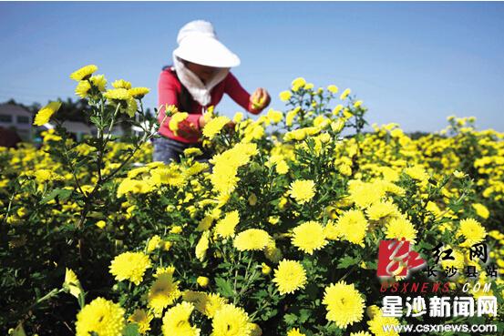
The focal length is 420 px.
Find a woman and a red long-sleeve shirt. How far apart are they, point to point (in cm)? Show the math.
Woman: pixel (199, 87), depth ≈ 208.2 cm
Red long-sleeve shirt: pixel (195, 109), depth ≈ 216.0 cm
Gap across the image ≈ 10.1 cm
Depth gap = 216.0 - 208.2 = 7.8 cm
Total distance = √(gap across the image² + depth gap²) = √(10.1² + 7.8²) = 12.8 cm
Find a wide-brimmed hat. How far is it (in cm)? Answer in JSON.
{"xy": [203, 45], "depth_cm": 193.9}
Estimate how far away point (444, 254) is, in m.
1.21
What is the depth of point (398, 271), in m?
1.09
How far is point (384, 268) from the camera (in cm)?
108.6
